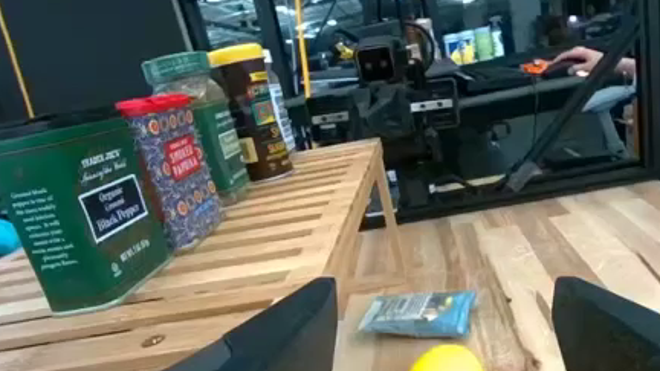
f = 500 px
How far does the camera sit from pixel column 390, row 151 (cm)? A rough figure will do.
Approximately 73 cm.
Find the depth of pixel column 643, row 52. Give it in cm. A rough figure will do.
Estimated at 65 cm.
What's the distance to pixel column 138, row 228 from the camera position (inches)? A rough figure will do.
10 in, roughly.
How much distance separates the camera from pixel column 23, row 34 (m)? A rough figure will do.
It's about 3.58 m away.
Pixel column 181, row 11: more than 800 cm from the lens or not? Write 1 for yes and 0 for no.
0
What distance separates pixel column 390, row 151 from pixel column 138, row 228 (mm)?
Best guess: 517 mm.
